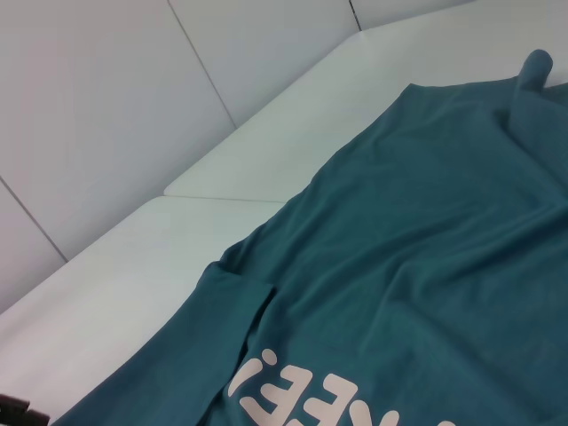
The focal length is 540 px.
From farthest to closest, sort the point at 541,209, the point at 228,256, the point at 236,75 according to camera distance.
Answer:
the point at 236,75 > the point at 228,256 > the point at 541,209

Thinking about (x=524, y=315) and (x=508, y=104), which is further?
(x=508, y=104)

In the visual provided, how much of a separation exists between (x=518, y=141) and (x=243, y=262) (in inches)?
11.53

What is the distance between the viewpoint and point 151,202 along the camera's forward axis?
88.7 centimetres

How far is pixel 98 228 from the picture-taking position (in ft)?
2.927

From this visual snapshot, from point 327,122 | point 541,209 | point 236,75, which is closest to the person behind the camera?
point 541,209

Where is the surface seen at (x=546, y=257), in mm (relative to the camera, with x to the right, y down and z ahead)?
(178, 29, 377)

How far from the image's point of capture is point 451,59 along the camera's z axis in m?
0.787

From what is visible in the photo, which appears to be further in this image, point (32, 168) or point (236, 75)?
point (236, 75)

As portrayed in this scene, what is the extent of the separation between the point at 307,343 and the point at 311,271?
0.090m

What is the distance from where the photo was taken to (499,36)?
30.47 inches

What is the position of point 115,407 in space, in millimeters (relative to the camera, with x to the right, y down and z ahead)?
(-144, 160, 452)

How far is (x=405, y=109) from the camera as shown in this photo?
69.6 centimetres

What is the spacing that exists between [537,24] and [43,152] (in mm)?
735

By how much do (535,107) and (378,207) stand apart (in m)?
0.173

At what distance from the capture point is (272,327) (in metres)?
0.436

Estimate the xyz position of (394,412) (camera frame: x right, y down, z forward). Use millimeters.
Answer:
(64, 120, 330)

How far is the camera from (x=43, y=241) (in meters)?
0.843

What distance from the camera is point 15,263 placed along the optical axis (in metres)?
0.821

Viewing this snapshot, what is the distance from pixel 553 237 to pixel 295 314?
204 millimetres

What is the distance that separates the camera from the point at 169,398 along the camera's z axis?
0.430 m

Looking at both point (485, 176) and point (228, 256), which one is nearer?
point (485, 176)

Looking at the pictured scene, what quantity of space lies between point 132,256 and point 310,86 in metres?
0.478
